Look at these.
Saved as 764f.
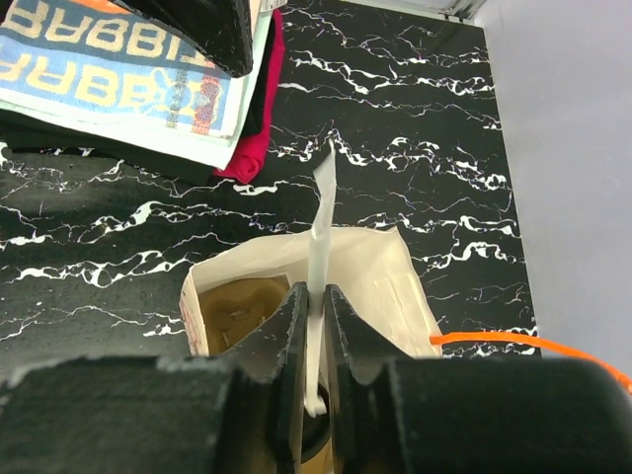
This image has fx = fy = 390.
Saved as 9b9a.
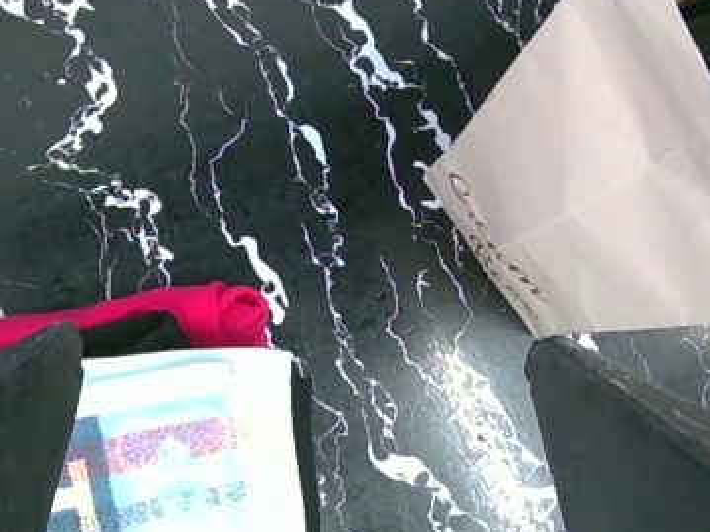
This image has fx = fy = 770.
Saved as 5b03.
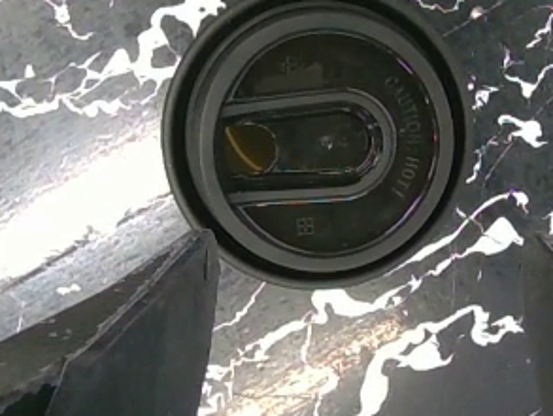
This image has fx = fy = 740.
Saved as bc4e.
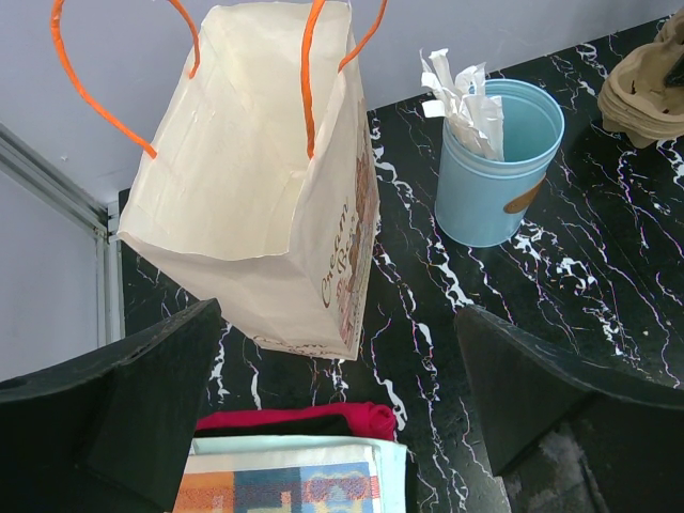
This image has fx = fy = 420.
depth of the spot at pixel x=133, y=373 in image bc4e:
8.9 cm.
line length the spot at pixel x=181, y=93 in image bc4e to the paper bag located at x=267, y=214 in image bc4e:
19.4 cm.
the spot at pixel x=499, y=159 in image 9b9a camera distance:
32.9 cm.
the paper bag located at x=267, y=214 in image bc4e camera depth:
47.6 cm.
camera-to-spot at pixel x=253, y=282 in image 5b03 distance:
31.8 cm.
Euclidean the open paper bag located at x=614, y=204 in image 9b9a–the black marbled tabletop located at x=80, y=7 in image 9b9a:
32.7 cm.
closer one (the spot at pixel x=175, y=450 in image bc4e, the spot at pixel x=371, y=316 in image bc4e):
The spot at pixel x=175, y=450 in image bc4e.
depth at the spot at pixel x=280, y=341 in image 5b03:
32.5 cm.
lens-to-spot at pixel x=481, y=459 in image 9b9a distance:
43.6 cm.
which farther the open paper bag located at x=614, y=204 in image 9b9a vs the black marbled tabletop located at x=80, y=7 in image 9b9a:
The black marbled tabletop.
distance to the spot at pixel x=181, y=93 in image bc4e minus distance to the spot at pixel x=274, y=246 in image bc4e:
-19.6 cm.
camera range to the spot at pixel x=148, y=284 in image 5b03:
11.6 cm.
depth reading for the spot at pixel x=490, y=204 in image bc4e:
41.5 cm.
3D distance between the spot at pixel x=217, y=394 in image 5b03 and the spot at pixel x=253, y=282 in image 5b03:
5.2 cm.
